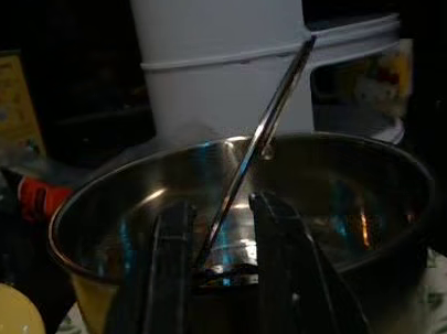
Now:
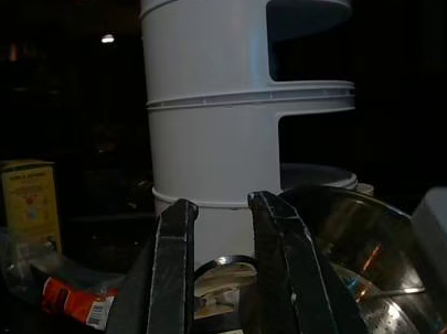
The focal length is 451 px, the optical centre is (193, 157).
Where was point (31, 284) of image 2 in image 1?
[7, 191]
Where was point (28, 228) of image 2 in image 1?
[0, 132]
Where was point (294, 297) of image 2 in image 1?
on the gripper
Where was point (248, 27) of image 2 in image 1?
out of view
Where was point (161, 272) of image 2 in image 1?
on the gripper
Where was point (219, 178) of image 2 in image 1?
[221, 22]
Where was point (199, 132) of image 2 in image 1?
out of view
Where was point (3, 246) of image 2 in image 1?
out of view
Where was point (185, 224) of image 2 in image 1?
on the gripper
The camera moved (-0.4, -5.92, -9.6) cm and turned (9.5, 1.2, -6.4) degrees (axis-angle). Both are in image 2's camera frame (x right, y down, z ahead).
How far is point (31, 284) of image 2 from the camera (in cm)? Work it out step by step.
Match in image 1: (7, 191)
Lens distortion: small
With the camera's turn undone = (7, 191) rotated by (-9.5, -1.2, 6.4) degrees = (-16, 246)
Shift in x = -16 - 31 = -47 px
Pixels from centre = -16 - 193 = -209 px
Depth = (focal length * move right - pixels from centre * move ahead) / shift = (451 * (-0.4) - (-209) * (-9.6)) / (-47) = (-180.4 - 2006.4) / (-47) = -2186.8 / (-47) = 46.5 cm
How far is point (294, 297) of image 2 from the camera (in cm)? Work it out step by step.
Match in image 1: it moves with the camera, so can't triangulate
Depth ~ 7.3 cm
